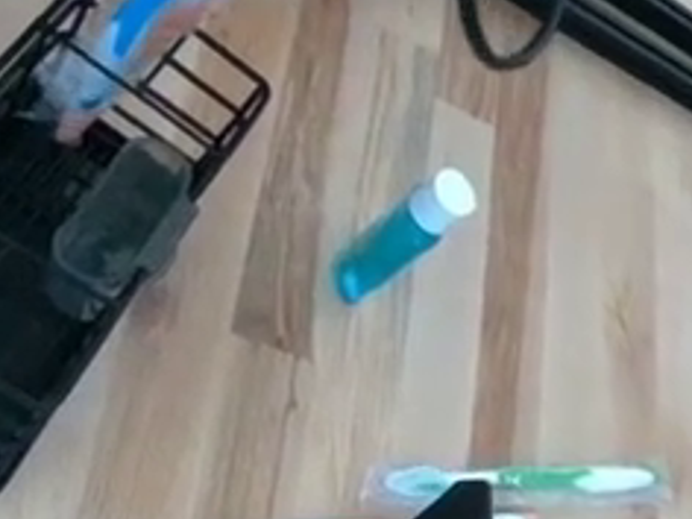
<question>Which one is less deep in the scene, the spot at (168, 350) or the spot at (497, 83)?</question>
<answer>The spot at (168, 350).</answer>
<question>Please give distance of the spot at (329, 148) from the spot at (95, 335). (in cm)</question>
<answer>21.9 cm.</answer>
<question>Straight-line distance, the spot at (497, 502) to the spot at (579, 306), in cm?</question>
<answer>14.2 cm.</answer>
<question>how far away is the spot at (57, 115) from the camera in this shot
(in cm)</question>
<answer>39.3 cm.</answer>
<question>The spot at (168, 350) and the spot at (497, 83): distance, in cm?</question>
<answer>28.1 cm.</answer>
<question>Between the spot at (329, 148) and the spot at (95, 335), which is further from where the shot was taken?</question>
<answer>The spot at (329, 148).</answer>
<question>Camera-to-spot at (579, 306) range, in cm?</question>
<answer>54.9 cm.</answer>
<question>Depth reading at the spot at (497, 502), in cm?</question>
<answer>46.3 cm.</answer>
